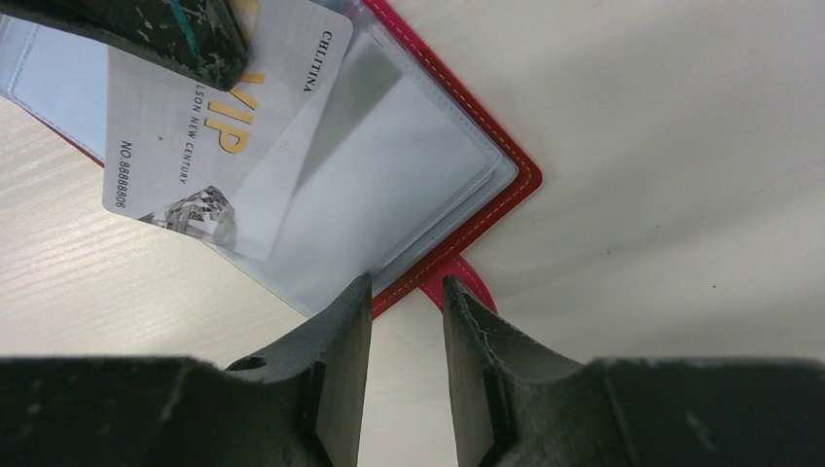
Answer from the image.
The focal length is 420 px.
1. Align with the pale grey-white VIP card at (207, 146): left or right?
Left.
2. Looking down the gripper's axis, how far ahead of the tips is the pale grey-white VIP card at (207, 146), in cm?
~2.0 cm.
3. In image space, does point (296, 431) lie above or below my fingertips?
Below.
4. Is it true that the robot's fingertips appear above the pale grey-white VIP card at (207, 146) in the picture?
No.
